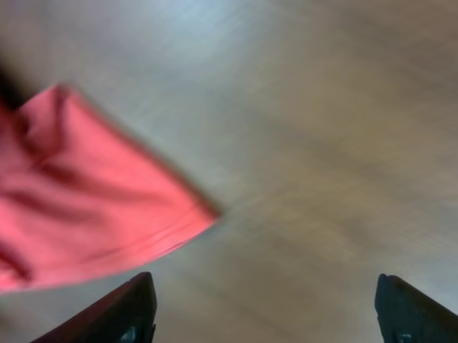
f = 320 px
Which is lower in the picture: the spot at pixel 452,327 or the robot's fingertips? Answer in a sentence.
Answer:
The spot at pixel 452,327 is lower in the picture.
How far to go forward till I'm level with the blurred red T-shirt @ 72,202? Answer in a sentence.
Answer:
The approach-axis offset between the TCP and the blurred red T-shirt @ 72,202 is 12.7 centimetres.
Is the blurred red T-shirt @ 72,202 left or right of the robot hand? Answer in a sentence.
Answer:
To bring the tool in line with the blurred red T-shirt @ 72,202, nudge it left.
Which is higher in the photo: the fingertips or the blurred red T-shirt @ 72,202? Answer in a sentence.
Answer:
The blurred red T-shirt @ 72,202 is higher in the photo.
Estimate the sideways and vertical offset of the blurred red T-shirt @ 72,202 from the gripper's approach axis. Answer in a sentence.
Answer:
The in-plane displacement from the gripper axis to the blurred red T-shirt @ 72,202 amounts to 14.8 centimetres to the left and 4.4 centimetres down.
